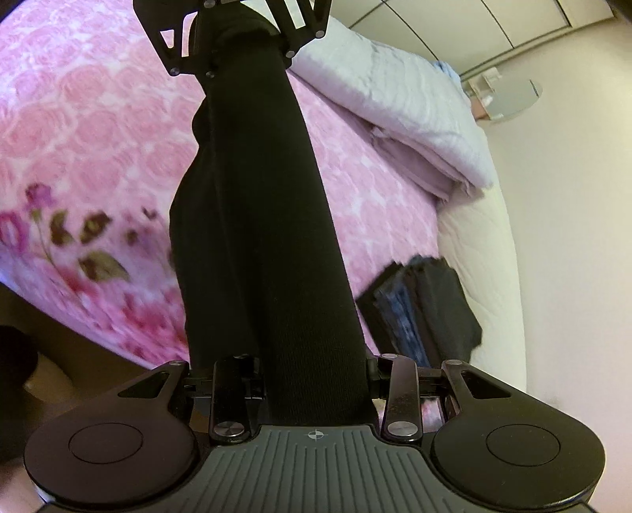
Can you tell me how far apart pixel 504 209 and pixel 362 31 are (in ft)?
4.82

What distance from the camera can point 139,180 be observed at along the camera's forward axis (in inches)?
15.14

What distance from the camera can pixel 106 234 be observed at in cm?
33.7

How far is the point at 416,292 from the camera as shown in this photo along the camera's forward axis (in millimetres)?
607

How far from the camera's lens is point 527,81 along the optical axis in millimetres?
1206

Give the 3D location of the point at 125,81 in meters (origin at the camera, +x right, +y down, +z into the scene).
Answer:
(-0.359, -0.378, 0.393)

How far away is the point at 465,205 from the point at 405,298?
678 mm

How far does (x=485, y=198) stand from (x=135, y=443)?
125.8cm

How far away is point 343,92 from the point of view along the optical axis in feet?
2.52

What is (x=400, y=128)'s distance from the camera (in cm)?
83.0

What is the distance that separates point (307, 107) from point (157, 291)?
680mm

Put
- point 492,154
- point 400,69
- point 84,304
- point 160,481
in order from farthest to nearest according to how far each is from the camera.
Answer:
point 492,154, point 400,69, point 84,304, point 160,481

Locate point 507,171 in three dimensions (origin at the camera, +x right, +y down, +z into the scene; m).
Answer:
(1.007, -0.531, 1.189)

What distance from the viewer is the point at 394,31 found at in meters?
1.37

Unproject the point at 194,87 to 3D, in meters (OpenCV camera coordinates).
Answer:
(-0.247, -0.401, 0.502)

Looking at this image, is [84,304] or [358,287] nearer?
[84,304]

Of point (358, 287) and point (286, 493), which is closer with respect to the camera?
point (286, 493)

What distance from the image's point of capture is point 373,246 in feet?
2.56

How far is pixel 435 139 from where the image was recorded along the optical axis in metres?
0.84

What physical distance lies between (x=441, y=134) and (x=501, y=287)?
54.0 centimetres

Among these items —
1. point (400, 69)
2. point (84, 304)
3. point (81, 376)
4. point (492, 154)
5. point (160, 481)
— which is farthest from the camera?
point (492, 154)

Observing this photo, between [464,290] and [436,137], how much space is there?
1.689ft

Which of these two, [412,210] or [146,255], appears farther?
[412,210]
